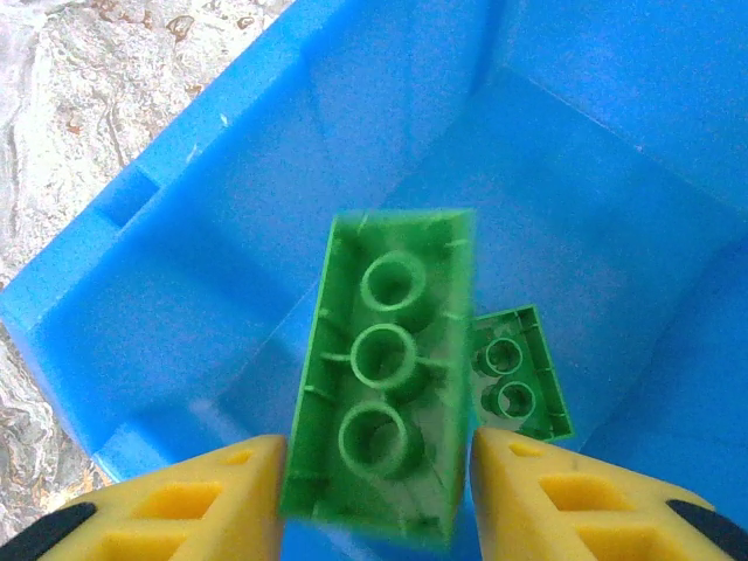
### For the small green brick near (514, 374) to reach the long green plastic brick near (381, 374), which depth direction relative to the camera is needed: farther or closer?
closer

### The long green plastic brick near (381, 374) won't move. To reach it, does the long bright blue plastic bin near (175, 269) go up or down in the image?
down

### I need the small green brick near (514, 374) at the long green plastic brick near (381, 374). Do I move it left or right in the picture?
left

